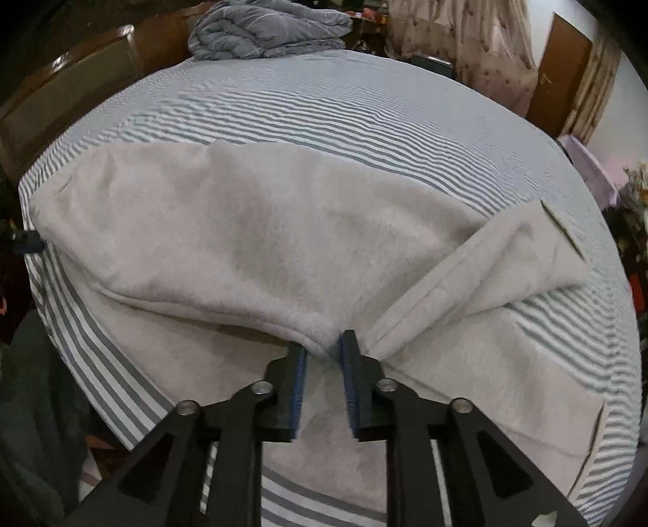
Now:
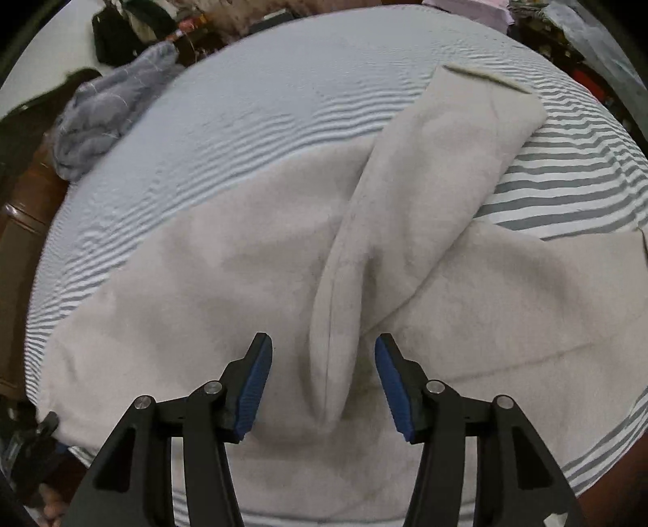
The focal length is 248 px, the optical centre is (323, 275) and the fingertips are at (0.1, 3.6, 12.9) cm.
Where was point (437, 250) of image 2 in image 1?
[473, 310]
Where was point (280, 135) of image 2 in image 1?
[407, 160]
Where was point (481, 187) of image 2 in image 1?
[517, 293]
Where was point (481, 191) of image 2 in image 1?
[516, 295]
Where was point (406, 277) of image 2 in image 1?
[452, 315]
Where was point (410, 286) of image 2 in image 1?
[446, 320]
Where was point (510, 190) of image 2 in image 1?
[532, 307]
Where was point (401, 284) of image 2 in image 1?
[447, 317]
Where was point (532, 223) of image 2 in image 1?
[535, 337]
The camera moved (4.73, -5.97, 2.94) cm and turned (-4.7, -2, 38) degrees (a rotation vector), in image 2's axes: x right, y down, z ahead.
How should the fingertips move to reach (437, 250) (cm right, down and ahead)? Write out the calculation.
Same point in image 1: (473, 310)
Lens distortion: too large to triangulate
Depth ≈ 15.6 cm
Right of the camera ≈ 7.8 cm
Down from the camera ≈ -1.7 cm
Offset = (right, down, depth) - fingertips = (7.8, -1.7, 15.6) - (0.1, 3.6, 12.9) = (7.7, -5.3, 2.7) cm
Is that point where the fingertips would close? no
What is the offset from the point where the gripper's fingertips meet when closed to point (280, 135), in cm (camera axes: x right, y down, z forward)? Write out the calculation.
Same point in image 1: (407, 160)
Lens distortion: too large to triangulate
Depth ≈ 27.0 cm
Right of the camera ≈ -5.3 cm
Down from the camera ≈ -17.4 cm
Offset = (right, down, depth) - fingertips = (-5.3, -17.4, 27.0) - (0.1, 3.6, 12.9) = (-5.4, -21.0, 14.1) cm
Is that point where the fingertips would close? no
